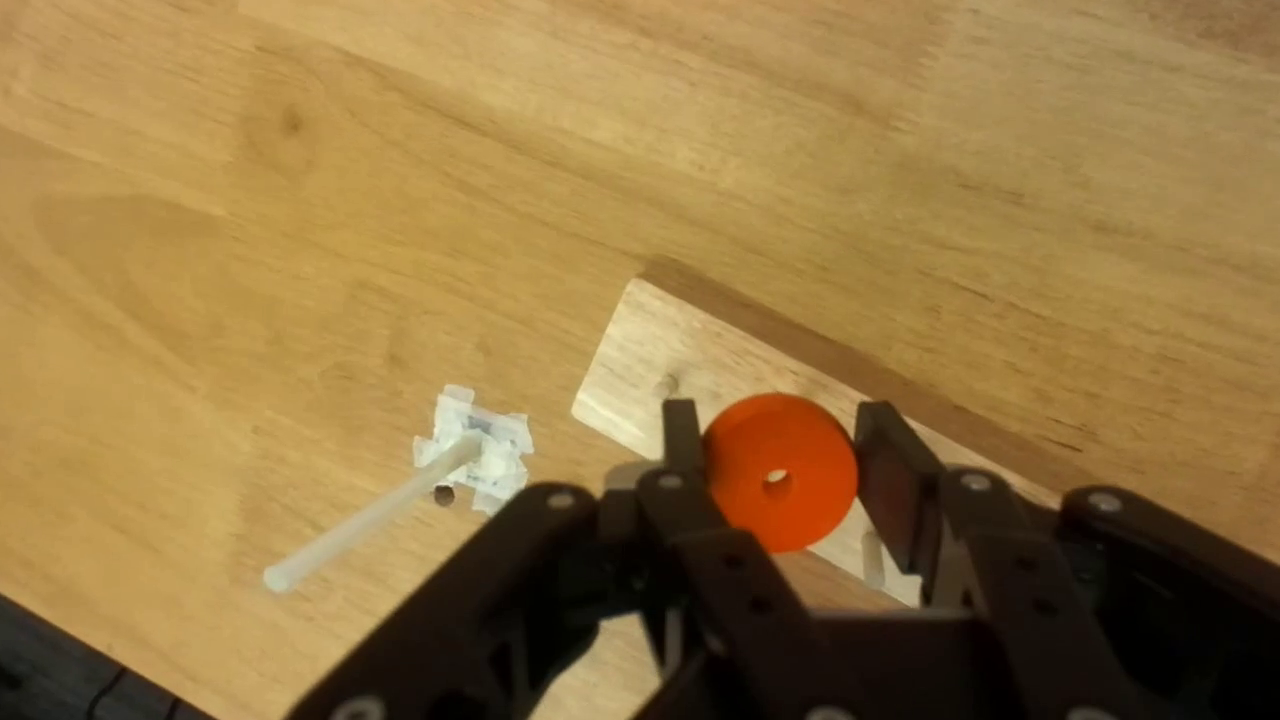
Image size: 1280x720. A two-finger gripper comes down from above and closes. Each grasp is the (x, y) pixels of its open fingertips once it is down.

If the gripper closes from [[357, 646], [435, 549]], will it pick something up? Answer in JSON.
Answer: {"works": false, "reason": "misses"}

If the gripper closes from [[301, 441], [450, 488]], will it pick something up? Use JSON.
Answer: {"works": false, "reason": "misses"}

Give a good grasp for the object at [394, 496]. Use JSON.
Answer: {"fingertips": [[316, 495], [400, 550]]}

